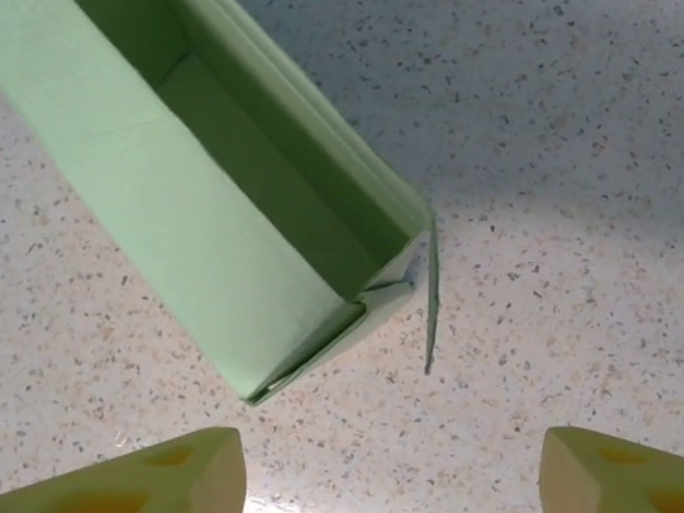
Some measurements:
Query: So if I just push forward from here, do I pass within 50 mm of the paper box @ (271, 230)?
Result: Yes
